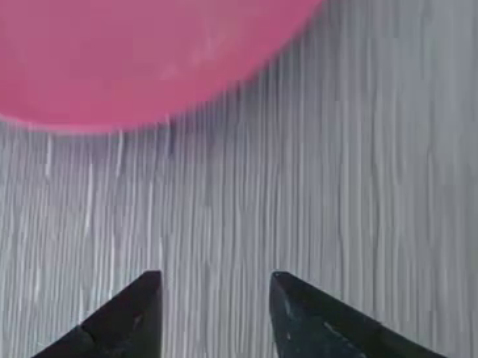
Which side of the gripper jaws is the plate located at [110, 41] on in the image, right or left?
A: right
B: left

B

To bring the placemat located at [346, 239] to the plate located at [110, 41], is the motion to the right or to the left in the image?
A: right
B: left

B

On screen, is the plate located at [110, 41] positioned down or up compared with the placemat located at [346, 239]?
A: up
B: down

A

